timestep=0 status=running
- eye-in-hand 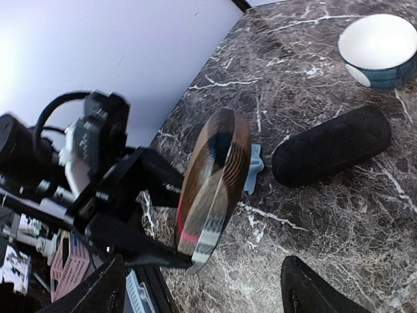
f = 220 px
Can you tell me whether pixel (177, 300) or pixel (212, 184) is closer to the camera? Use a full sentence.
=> Looking at pixel (177, 300) and pixel (212, 184), what sits nearer the lens is pixel (212, 184).
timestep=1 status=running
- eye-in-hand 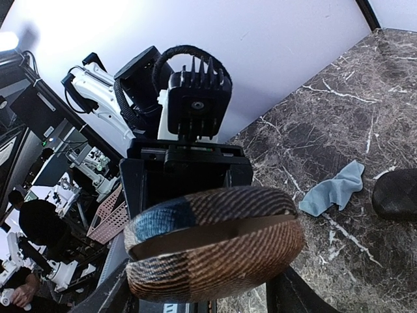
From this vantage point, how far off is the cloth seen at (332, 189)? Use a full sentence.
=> The camera sees the cloth seen at (332, 189) at a depth of 28.3 centimeters.
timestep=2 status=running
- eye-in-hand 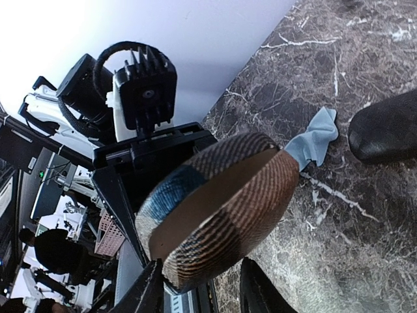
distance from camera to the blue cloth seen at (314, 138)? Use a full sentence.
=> The distance between the lens and the blue cloth seen at (314, 138) is 25.3 centimeters.
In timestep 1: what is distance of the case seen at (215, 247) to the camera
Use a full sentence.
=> Relative to the camera, the case seen at (215, 247) sits at a depth of 5.6 centimeters.
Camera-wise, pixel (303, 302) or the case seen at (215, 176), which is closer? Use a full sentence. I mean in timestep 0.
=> In the depth comparison of pixel (303, 302) and the case seen at (215, 176), the closer one is pixel (303, 302).
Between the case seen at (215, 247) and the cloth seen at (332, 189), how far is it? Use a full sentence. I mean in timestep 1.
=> In the real scene, the cloth seen at (332, 189) and the case seen at (215, 247) are separated by 29.3 centimeters, point to point.
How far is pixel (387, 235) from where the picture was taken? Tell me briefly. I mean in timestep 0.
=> The picture puts pixel (387, 235) at a depth of 16.5 centimeters.
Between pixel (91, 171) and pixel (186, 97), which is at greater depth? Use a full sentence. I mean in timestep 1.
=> Between pixel (91, 171) and pixel (186, 97), the object deeper in the scene is pixel (91, 171).
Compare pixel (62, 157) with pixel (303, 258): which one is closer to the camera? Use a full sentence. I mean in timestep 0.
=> Of pixel (62, 157) and pixel (303, 258), the one in front from the camera's view is pixel (62, 157).
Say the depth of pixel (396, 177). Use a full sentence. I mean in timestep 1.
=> From where the picture was taken, pixel (396, 177) is about 19.7 centimeters away.
